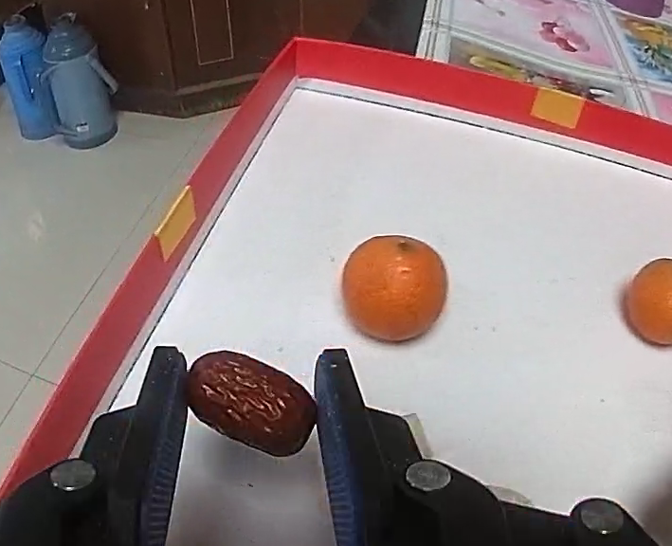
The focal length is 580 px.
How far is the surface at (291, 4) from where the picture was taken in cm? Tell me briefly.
About 144.4 cm.
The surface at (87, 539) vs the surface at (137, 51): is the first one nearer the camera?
Yes.
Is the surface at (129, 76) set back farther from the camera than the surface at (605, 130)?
Yes.
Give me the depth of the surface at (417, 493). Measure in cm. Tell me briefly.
Its depth is about 8.0 cm.
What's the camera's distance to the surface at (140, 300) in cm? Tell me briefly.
About 17.3 cm from the camera.
